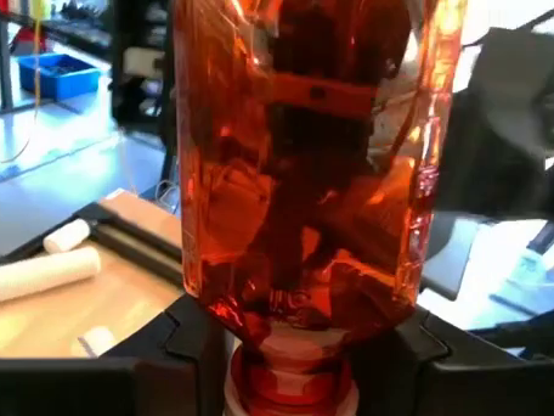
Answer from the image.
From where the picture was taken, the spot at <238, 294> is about 6.8 centimetres away.
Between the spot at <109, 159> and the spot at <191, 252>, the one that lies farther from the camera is the spot at <109, 159>.
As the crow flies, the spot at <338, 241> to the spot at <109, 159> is 275.9 centimetres.
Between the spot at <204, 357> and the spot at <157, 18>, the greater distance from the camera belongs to the spot at <157, 18>.
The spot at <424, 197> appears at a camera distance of 6.6 centimetres.
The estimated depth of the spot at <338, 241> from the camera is 6.4 centimetres.
